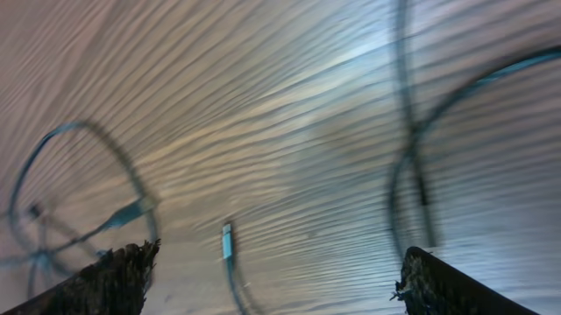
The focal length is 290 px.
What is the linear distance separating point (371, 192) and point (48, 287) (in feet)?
1.704

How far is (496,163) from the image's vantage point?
0.149m

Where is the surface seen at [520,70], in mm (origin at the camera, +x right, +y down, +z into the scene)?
(116, -41, 135)

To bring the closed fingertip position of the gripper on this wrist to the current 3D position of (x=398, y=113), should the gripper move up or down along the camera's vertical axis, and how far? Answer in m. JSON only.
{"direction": "up", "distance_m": 0.059}

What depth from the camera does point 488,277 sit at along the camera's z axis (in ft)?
0.549

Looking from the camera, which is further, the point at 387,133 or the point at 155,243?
the point at 155,243

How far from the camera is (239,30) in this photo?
18.7cm

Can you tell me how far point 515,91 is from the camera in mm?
137

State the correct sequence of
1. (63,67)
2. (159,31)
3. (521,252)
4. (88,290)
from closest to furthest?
(88,290) → (521,252) → (159,31) → (63,67)

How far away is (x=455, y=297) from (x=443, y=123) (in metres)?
0.111

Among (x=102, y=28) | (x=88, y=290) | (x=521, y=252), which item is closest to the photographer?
(x=88, y=290)

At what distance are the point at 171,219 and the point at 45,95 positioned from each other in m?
0.193

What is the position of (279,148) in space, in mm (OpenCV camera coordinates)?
(1, -5, 200)

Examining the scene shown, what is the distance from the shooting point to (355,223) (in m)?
0.193

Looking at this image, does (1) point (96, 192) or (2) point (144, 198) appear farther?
(1) point (96, 192)

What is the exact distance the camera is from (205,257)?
266mm

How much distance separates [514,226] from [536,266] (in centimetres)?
2.6

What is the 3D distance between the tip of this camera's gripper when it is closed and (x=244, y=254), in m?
0.160

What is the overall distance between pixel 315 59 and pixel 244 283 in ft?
0.651

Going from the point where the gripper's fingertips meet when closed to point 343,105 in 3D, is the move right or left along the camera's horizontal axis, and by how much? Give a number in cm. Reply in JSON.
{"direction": "right", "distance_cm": 4.0}

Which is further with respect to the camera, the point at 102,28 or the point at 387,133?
the point at 102,28

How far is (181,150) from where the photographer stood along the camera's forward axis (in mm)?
239

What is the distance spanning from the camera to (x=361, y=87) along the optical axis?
16.6 cm

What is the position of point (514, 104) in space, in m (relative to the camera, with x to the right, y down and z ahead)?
(0.117, -0.025, 0.139)

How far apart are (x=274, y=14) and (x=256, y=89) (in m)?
0.048

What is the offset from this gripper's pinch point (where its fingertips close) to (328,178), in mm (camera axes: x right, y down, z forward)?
(34, -20, 97)

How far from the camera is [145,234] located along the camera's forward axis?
295 millimetres
